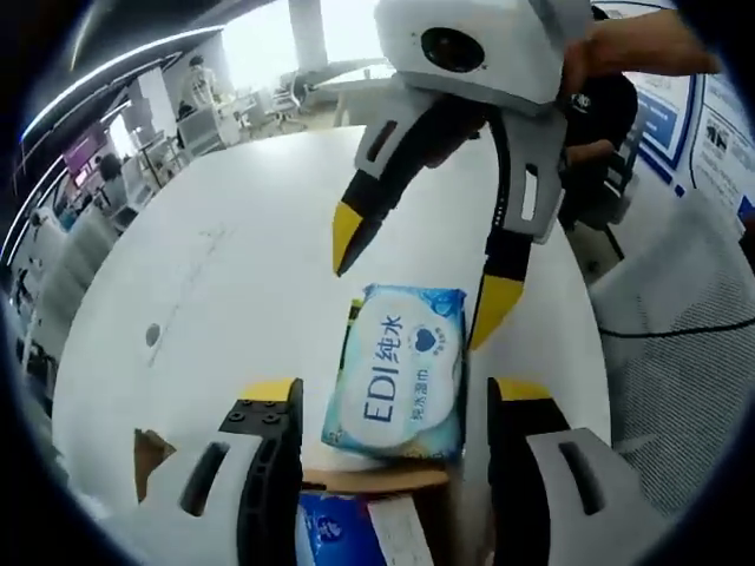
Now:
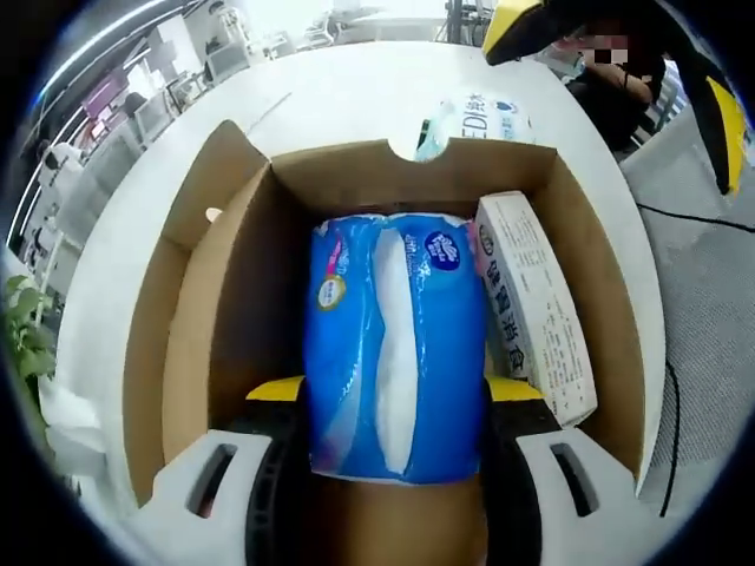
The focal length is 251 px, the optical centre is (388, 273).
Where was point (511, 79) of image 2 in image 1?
[468, 179]
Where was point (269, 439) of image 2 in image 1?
on the gripper
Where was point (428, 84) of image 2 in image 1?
hidden
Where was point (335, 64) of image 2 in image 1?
[279, 172]
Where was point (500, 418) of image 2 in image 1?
on the gripper
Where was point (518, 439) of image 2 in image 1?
on the gripper
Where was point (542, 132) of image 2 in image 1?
hidden
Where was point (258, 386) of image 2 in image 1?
on the gripper
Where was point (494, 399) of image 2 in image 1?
on the gripper
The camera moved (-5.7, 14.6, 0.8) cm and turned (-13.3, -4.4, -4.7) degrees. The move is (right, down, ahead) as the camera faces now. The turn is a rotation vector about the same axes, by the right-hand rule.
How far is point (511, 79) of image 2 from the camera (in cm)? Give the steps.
Same point in image 1: (468, 179)
Lens distortion: too large to triangulate
Depth by eye ≈ 34.1 cm
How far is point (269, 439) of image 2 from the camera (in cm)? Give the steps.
Same point in image 1: it moves with the camera, so can't triangulate
Depth by eye ≈ 5.8 cm
